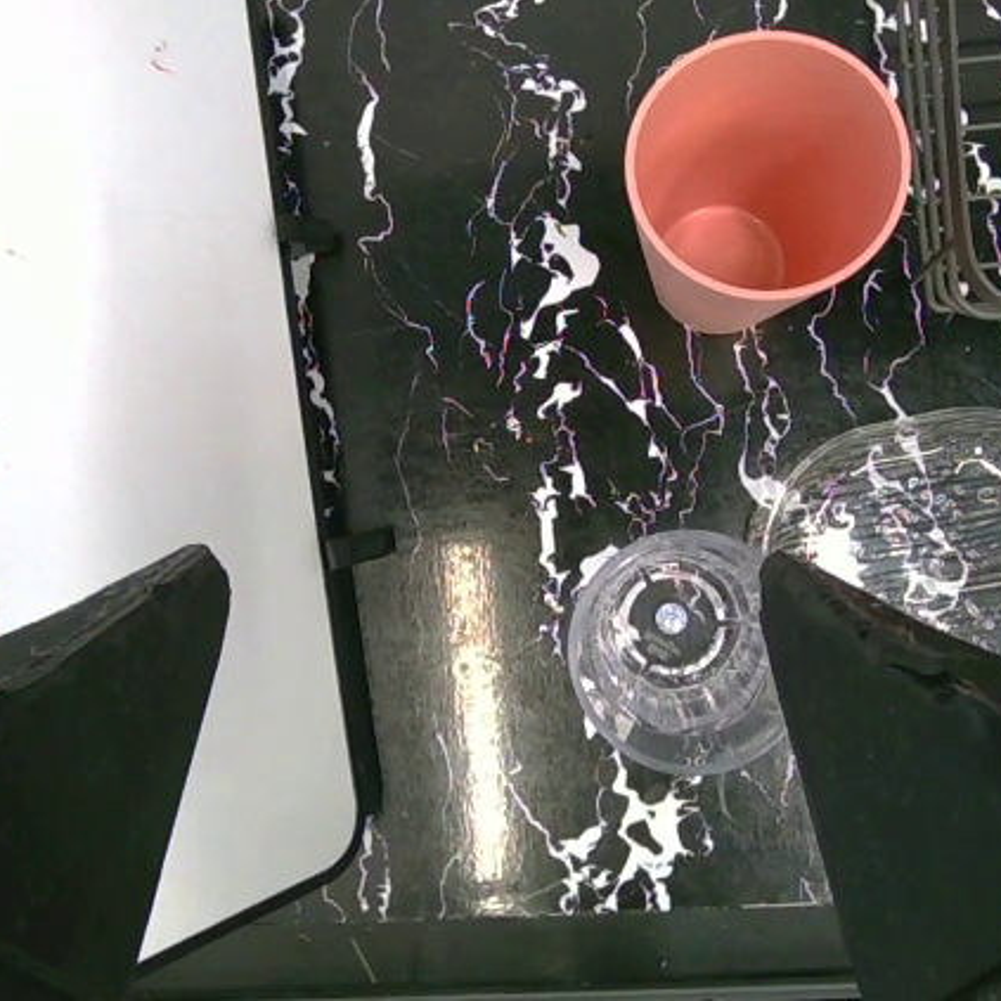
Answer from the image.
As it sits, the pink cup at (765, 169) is 5.0 inches tall.
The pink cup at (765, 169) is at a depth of 14.5 inches.
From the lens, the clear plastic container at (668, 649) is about 15.7 inches away.
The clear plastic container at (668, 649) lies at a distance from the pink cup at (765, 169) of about 8.1 inches.
